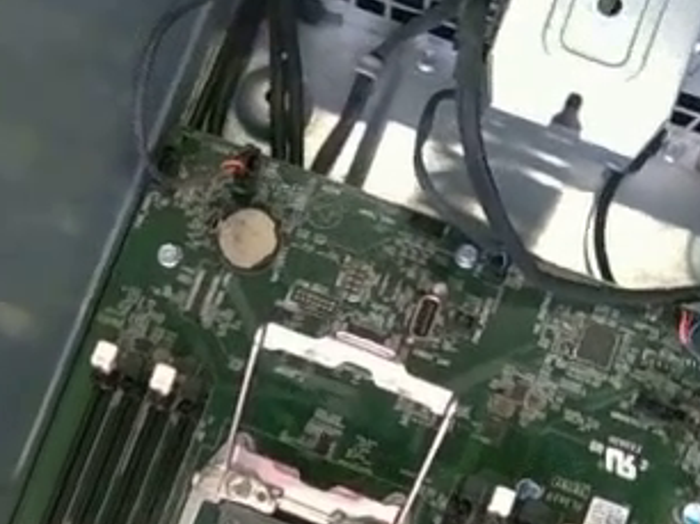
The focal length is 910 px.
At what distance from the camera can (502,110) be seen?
0.778ft

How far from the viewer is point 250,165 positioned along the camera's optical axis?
30.4 centimetres

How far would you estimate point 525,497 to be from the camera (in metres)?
0.282

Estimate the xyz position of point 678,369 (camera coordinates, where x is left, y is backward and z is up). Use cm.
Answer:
(-11.0, -30.5, -3.6)

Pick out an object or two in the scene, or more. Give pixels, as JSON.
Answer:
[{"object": "cpu cover", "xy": [360, 360]}]

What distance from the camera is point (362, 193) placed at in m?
0.317

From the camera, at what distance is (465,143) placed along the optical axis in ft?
0.843

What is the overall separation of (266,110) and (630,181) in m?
0.133

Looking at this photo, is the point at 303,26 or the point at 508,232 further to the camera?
the point at 303,26

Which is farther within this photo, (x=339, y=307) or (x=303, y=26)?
(x=303, y=26)

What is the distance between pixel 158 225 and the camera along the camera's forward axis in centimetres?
31.5

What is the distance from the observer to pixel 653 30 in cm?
24.1

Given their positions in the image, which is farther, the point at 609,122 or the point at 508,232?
the point at 508,232

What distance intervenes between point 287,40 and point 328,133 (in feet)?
0.116

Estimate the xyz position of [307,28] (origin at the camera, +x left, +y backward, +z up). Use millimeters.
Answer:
(16, -347, 85)

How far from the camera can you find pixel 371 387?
0.995ft

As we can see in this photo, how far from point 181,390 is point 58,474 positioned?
0.055m

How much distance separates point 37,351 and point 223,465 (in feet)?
0.226
